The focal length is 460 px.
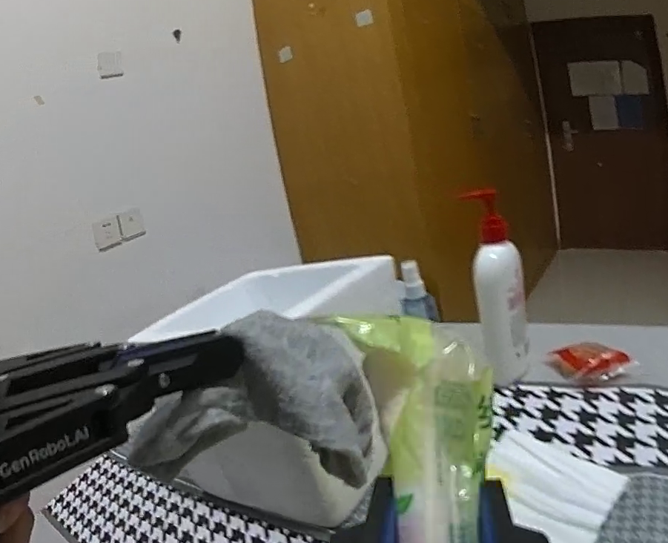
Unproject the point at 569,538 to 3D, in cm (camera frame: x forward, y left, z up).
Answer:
(21.9, -14.4, -16.5)

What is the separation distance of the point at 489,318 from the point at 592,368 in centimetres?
11.4

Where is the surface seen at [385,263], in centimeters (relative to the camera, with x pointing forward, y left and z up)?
(38.0, -4.2, 0.7)

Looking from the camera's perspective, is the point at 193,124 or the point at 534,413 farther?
the point at 193,124

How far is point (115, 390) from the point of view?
5.29 inches

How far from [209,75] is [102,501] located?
1481mm

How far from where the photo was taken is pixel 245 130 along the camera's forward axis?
1.675 metres

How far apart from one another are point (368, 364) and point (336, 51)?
1632mm

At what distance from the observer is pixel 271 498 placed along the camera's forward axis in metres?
0.320

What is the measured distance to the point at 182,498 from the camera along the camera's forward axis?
1.274 feet

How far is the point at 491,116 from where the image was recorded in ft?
7.250

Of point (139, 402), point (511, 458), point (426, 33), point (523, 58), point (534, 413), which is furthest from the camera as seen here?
point (523, 58)

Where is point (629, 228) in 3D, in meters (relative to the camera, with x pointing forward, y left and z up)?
(3.197, -2.384, 0.471)

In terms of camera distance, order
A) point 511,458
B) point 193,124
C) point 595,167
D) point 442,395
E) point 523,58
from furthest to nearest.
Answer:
1. point 595,167
2. point 523,58
3. point 193,124
4. point 511,458
5. point 442,395

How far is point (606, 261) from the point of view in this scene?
119.80 inches

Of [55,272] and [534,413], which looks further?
[55,272]

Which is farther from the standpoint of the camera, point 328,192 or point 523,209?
point 523,209

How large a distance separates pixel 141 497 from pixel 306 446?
257mm

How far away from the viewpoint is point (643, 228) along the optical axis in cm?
311.3

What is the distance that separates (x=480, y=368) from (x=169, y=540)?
0.353m

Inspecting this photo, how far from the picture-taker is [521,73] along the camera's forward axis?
2.861 metres

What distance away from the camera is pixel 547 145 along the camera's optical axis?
3434 millimetres

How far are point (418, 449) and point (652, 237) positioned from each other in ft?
12.932
